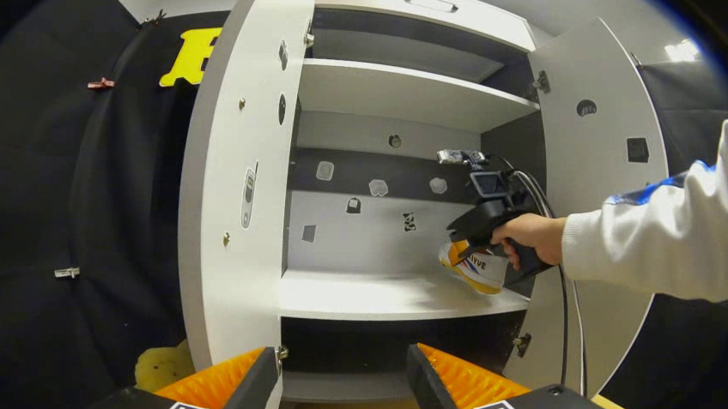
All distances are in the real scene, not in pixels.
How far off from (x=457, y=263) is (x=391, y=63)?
58.8 cm

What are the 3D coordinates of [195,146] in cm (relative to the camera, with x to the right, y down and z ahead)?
(-8.7, -3.6, 12.1)

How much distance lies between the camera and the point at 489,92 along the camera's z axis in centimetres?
45.9

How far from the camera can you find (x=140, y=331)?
60.2 cm

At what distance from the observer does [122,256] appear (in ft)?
1.984

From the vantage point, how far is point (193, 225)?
0.120 meters

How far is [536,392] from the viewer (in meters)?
0.065

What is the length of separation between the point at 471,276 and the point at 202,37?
1193mm

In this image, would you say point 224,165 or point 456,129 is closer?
point 224,165

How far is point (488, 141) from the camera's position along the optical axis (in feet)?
2.200

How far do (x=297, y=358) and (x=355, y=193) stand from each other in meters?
0.447

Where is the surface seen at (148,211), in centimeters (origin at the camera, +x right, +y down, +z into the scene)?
(-66.4, 1.3, 65.9)

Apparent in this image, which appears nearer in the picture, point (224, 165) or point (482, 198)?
point (224, 165)

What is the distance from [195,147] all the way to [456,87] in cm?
48.1

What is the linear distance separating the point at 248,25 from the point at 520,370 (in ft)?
2.228

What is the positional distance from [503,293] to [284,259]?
0.481 meters

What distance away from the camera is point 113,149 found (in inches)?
23.38

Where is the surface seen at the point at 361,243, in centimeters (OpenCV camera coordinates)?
(-0.4, 10.5, 65.4)

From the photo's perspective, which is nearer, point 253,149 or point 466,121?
point 253,149

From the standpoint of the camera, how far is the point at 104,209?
571 mm

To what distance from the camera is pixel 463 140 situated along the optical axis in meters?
0.702

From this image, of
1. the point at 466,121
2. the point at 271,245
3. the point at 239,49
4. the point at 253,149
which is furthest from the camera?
the point at 466,121

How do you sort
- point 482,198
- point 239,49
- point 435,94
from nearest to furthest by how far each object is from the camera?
point 239,49 < point 482,198 < point 435,94
